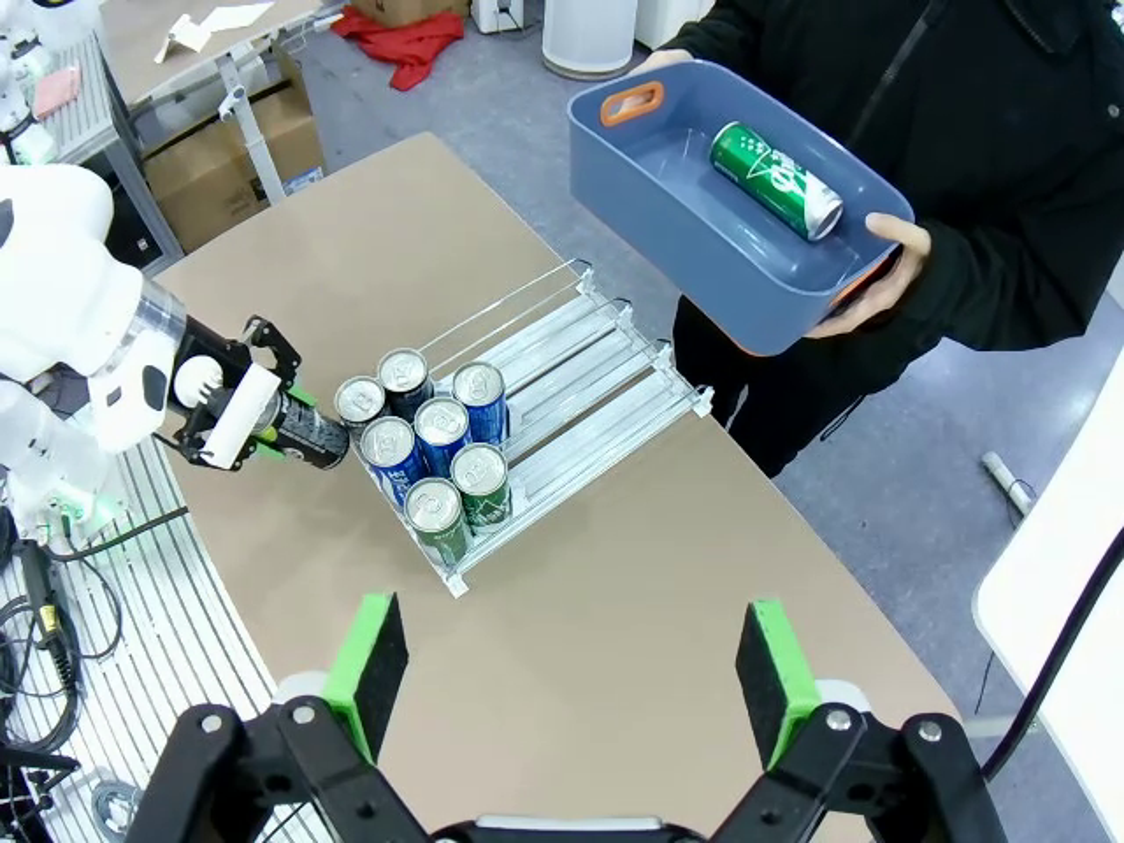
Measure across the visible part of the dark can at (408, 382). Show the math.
Real size ~ 4.5 cm
Endpoints: (387, 391), (428, 375)
Size in pixels = sqrt((428 - 387)**2 + (391 - 375)**2) = 44 px
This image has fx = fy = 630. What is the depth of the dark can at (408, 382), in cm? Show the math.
Distance = focal length * real size / size in pixels = 630 * 4.5 / 44 = 64.4 cm
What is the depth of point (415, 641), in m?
0.636
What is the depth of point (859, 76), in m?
0.512
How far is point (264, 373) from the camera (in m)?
0.400
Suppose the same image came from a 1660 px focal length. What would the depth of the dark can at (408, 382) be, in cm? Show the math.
Distance = focal length * real size / size in pixels = 1660 * 4.5 / 44 = 169.8 cm
